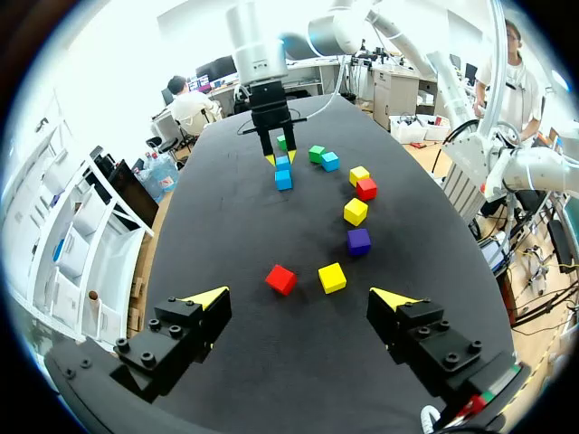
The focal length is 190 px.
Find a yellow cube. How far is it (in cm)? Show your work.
Location: (332, 278)
Endpoints: (327, 265), (336, 289)
Size in the image = √((336 - 327)² + (289 - 265)²) = 26 px
Physical size ≈ 3.5 cm
Distance = focal length × physical size / size in the image = 190 × 3.5 / 26 = 25.6 cm
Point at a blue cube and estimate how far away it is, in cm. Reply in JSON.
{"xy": [330, 162], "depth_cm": 40.1}
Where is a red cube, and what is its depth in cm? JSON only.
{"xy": [280, 279], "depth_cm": 25.4}
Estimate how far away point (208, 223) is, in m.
0.380
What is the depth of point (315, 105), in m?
0.709
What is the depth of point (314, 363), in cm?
20.1
